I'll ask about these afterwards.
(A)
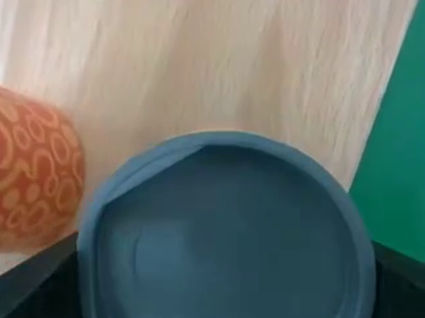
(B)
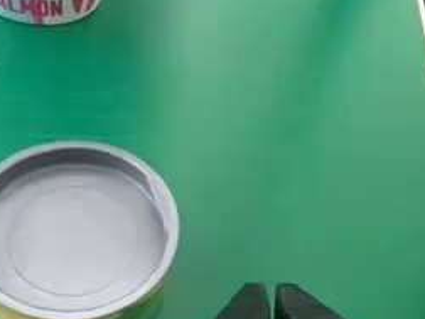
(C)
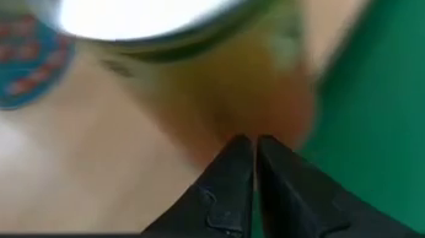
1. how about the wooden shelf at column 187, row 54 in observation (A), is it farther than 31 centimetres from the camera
No
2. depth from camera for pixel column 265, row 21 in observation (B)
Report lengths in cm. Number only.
31.8
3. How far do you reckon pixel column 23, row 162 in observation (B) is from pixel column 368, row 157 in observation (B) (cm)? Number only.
16.3
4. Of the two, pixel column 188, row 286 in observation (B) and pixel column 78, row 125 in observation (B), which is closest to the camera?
pixel column 188, row 286 in observation (B)
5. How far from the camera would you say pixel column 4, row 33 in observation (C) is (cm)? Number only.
17.6
